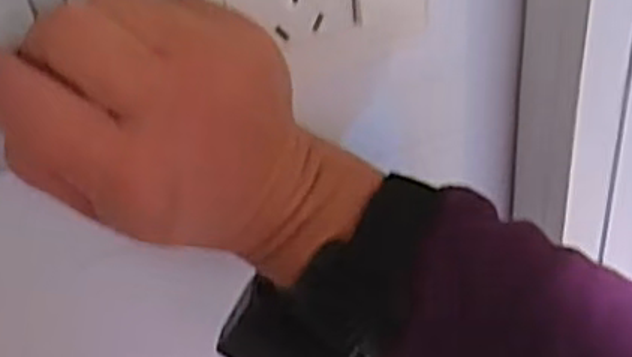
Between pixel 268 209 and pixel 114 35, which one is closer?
pixel 114 35

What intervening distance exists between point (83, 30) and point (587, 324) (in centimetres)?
17.8

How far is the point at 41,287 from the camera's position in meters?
1.089

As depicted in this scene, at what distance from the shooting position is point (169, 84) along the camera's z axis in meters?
0.253

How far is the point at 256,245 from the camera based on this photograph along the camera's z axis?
29.8 cm

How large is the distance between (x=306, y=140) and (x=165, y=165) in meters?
0.066

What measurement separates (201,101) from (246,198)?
0.132ft

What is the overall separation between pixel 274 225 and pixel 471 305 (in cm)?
6.9

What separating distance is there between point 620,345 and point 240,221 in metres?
0.126

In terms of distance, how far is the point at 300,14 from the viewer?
0.995 ft

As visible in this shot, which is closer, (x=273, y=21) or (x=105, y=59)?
(x=105, y=59)

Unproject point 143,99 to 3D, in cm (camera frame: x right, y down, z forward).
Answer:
(-4.9, -2.3, 25.2)

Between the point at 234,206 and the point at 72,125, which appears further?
the point at 234,206

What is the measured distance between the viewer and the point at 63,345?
1133mm

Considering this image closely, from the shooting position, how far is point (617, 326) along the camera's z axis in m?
0.281

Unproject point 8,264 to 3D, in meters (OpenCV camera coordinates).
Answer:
(-0.354, 0.098, 1.033)

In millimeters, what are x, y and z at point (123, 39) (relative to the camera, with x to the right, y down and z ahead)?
(-55, -40, 252)

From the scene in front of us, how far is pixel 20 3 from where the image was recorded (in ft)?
0.881

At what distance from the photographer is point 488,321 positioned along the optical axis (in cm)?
28.6

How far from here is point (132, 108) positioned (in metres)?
0.251

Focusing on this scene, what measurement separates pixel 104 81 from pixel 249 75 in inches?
1.85
